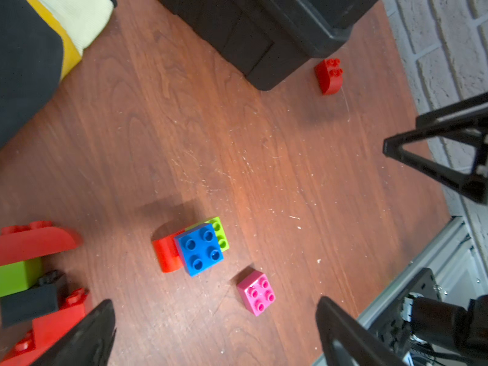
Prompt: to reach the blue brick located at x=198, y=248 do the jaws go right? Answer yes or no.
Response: No

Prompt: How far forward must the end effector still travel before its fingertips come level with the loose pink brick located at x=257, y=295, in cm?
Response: 9.0 cm

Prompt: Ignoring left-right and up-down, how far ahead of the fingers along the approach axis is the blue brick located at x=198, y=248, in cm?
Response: 6.7 cm

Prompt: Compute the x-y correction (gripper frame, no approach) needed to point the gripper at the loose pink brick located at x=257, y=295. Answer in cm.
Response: Right 4.4 cm, down 11.2 cm

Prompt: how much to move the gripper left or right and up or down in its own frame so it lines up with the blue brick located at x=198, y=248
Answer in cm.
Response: Left 1.6 cm, down 3.0 cm

